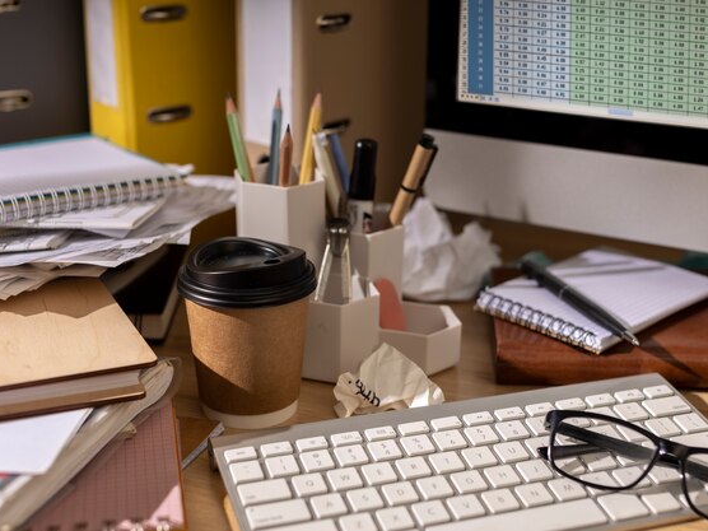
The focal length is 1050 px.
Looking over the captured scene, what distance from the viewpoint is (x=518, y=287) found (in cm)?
88

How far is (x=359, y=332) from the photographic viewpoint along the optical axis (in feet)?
2.52

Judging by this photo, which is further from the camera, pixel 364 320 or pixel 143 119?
pixel 143 119

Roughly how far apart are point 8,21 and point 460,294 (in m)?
0.50

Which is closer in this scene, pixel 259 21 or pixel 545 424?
pixel 545 424

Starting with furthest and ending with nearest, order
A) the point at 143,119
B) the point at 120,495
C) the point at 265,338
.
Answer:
the point at 143,119 > the point at 265,338 > the point at 120,495

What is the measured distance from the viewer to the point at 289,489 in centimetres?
59

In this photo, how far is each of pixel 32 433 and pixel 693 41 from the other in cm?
56

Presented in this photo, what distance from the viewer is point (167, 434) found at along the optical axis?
2.11 ft

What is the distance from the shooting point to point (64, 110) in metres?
1.07

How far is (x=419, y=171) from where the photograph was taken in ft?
2.63

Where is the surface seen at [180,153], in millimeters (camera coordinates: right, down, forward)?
(-173, -112, 1041)

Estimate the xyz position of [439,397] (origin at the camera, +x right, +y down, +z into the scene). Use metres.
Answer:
(0.06, 0.09, 0.72)

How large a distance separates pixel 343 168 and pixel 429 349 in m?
0.16

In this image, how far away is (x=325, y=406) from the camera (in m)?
0.74

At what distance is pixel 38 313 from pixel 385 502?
279 millimetres

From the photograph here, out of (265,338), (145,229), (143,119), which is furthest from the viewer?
(143,119)

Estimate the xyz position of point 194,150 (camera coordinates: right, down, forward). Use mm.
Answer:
(-161, -115, 1050)

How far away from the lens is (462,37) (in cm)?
89

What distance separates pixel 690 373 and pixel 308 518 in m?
0.35

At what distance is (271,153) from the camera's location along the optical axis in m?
0.82

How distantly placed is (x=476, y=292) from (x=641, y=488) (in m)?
0.36

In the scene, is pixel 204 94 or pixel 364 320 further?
pixel 204 94
